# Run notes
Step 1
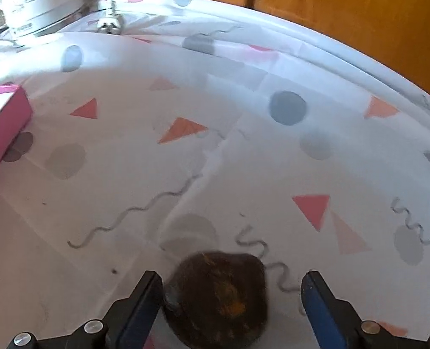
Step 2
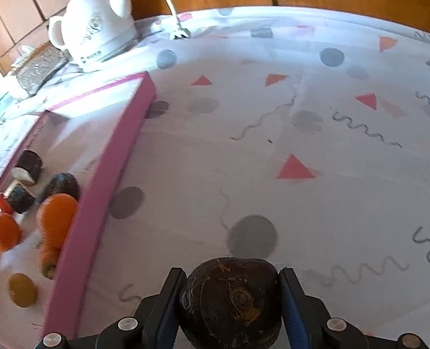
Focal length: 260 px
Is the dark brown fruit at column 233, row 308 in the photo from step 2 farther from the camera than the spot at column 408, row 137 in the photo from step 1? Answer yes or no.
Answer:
No.
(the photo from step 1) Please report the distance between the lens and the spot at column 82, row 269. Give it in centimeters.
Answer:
11.6 cm.
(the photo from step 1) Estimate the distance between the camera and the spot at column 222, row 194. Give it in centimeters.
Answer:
15.2 cm.
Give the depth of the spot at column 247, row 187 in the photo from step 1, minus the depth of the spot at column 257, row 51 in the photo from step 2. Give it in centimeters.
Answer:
-14.6 cm.
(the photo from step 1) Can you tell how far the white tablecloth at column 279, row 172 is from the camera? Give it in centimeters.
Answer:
16.5 cm.
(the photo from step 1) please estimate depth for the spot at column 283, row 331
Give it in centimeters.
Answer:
10.6 cm.
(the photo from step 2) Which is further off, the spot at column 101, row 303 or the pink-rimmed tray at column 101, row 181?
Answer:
The pink-rimmed tray at column 101, row 181.
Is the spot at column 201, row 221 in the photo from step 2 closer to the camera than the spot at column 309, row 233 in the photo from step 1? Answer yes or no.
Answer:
No.
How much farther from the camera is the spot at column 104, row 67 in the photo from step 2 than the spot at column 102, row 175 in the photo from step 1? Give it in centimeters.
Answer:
26.9 cm.
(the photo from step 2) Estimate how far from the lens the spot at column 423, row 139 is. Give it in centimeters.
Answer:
17.4 cm.
